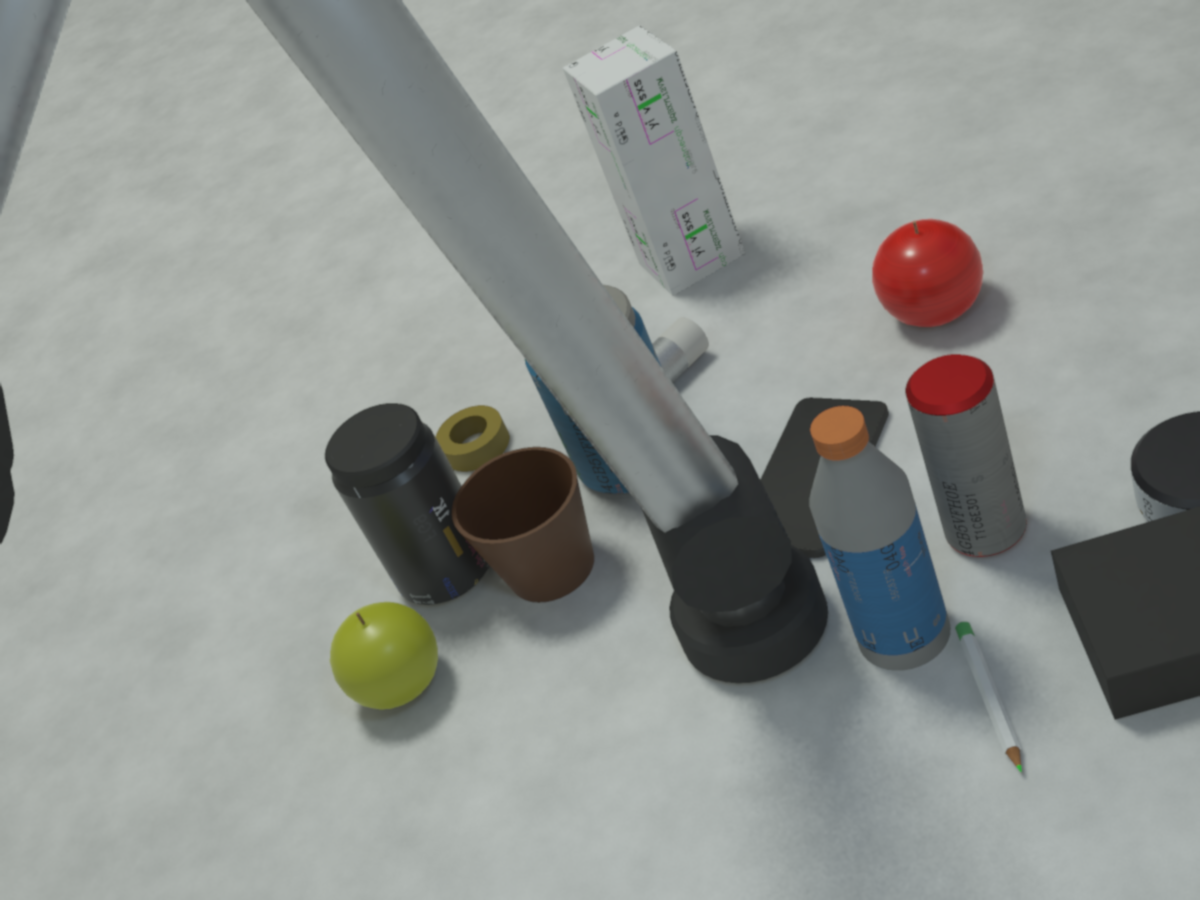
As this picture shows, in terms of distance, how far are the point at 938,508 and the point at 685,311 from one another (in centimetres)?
36.6

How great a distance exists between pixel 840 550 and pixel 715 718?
0.153 m

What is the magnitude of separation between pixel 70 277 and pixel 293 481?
1.764 feet

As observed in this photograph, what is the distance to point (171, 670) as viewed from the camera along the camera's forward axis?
123.3 centimetres

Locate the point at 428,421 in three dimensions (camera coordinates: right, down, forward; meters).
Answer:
(-0.141, -0.023, 1.352)

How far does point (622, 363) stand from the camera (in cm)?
89.4

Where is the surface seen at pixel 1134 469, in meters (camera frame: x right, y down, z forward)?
(0.331, 0.012, 1.021)

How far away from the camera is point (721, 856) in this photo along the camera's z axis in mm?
956

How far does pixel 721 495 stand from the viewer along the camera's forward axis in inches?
38.15

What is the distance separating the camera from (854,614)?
0.991m

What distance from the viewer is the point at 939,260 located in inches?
46.44

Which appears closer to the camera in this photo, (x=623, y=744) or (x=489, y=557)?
(x=623, y=744)

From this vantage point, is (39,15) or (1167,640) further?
(1167,640)

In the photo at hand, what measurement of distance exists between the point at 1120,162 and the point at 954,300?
224 mm

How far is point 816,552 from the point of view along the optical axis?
1.095 m

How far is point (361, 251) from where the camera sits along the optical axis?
5.195 feet

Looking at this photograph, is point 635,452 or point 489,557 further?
point 489,557
